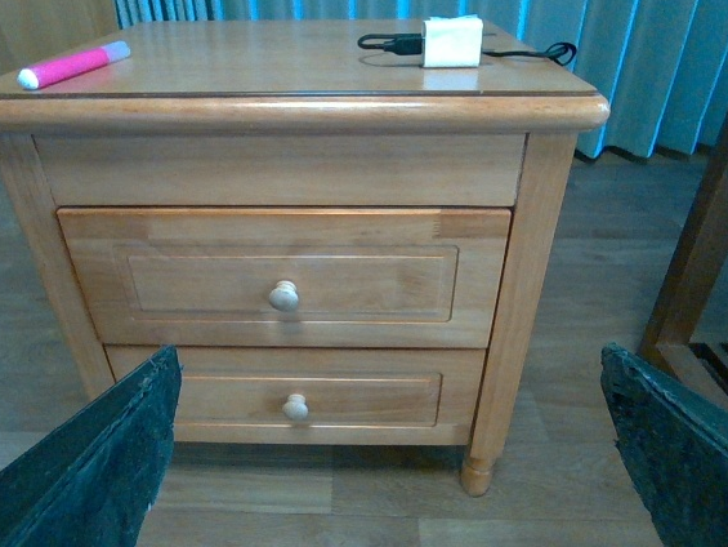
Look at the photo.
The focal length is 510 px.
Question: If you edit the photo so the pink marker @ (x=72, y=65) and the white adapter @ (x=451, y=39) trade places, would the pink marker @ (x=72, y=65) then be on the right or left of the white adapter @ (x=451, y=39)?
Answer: Right.

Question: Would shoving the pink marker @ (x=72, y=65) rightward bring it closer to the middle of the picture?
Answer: Yes.

